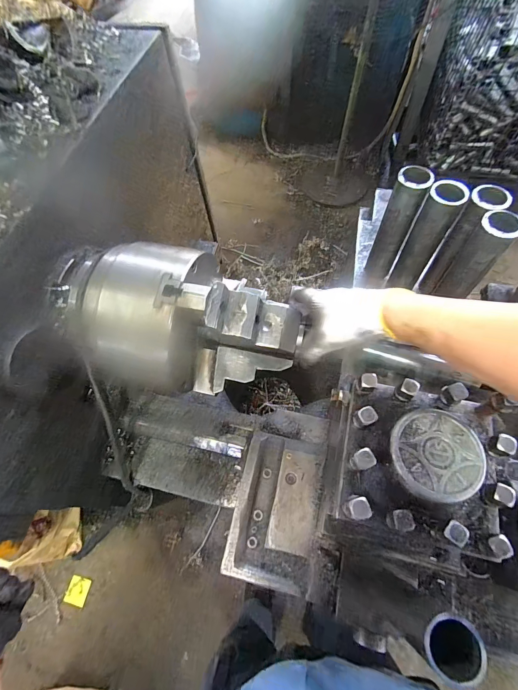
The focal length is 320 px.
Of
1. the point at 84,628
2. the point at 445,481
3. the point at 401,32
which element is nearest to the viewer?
the point at 445,481

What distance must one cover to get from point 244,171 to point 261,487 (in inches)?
83.31

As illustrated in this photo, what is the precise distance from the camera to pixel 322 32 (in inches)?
66.81

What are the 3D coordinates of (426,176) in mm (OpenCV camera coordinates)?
(220, -221, 423)

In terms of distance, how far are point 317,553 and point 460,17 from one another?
2.101 m

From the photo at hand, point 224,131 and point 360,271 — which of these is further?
point 224,131

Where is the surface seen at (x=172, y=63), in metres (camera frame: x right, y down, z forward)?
(-0.162, -0.532, 0.610)

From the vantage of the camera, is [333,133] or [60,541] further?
[333,133]

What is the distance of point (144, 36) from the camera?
549 mm

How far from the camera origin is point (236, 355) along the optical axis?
0.451 m

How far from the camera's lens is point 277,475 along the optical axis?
0.507 meters

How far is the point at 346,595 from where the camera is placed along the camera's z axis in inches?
16.16

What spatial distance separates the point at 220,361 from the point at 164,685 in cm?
123.5

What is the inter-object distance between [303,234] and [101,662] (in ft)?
6.587

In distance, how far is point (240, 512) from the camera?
48.3 centimetres

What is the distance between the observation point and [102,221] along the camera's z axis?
507mm

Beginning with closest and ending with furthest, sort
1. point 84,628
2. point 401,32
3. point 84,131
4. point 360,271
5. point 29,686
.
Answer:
point 84,131 → point 360,271 → point 29,686 → point 84,628 → point 401,32

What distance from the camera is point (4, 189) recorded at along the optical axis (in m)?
0.374

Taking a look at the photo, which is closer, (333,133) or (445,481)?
(445,481)

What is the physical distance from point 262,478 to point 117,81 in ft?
2.138

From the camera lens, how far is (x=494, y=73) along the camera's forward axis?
134.4 centimetres

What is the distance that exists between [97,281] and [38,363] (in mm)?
139

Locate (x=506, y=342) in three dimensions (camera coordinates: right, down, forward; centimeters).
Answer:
(19.4, -0.2, 25.4)
